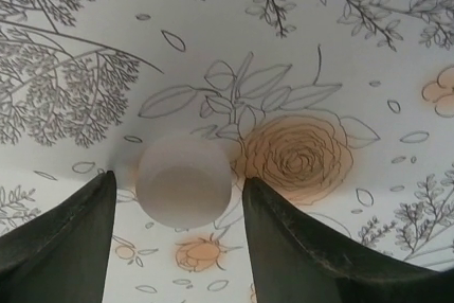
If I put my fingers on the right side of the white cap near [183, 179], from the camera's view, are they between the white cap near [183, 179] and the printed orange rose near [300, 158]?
Yes.

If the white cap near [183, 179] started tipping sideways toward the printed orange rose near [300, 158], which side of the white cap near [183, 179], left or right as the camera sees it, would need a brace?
Right.

